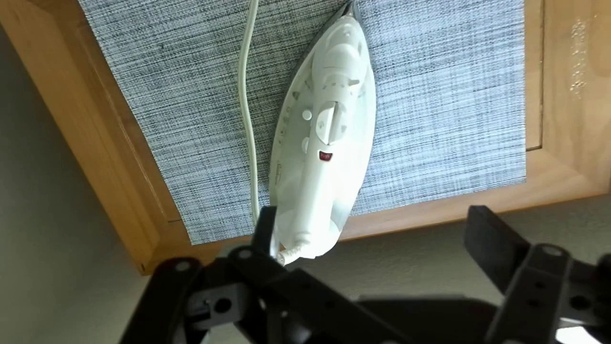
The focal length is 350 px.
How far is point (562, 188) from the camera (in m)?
0.438
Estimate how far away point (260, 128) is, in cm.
42.4
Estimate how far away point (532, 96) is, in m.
0.394
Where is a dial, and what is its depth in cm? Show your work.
Location: (329, 123)
Endpoints: (329, 144), (335, 102)
Apparent size = sqrt((335 - 329)^2 + (144 - 102)^2) = 42 px
Real size ≈ 3.5 cm
Depth = focal length * real size / apparent size = 350 * 3.5 / 42 = 29.2 cm
